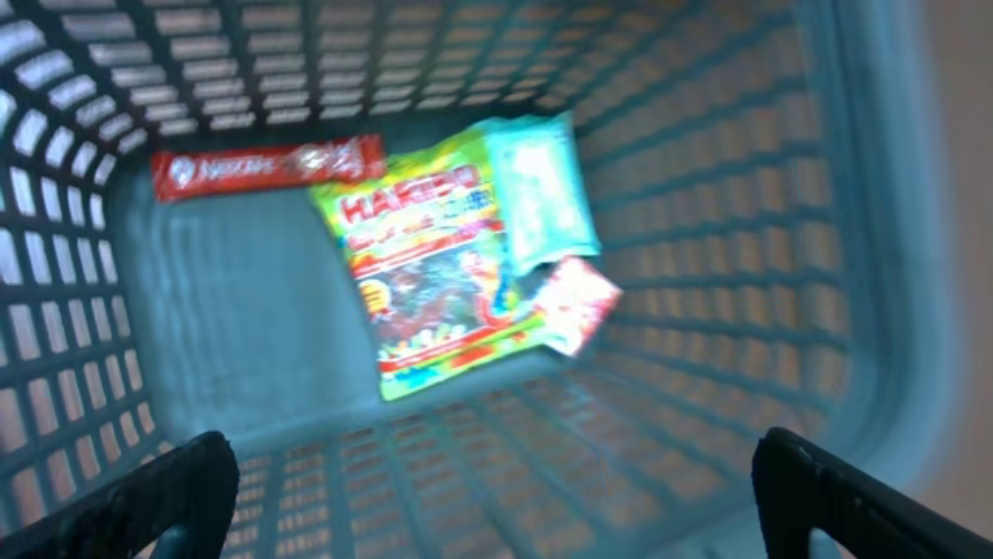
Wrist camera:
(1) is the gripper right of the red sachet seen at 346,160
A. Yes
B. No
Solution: A. Yes
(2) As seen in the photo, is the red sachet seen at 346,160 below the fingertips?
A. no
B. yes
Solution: A. no
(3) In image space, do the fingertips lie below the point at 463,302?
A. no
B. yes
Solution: B. yes
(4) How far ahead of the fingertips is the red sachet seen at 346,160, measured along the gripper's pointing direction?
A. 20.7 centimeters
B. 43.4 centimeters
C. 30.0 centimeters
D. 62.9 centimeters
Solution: C. 30.0 centimeters
